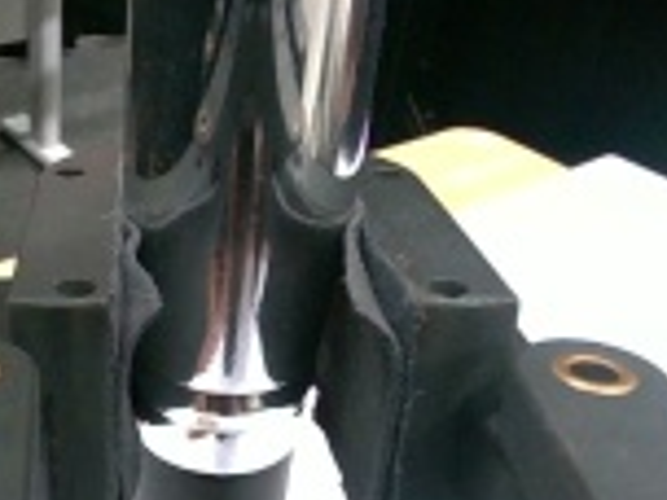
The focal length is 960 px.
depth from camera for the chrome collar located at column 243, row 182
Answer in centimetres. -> about 8.3 cm
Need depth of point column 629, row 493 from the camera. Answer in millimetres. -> about 66 mm
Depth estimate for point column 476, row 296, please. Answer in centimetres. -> about 8.1 cm
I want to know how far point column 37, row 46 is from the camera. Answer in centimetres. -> about 173.8 cm
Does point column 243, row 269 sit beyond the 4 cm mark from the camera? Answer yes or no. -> yes
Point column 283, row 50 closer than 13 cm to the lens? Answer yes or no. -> yes
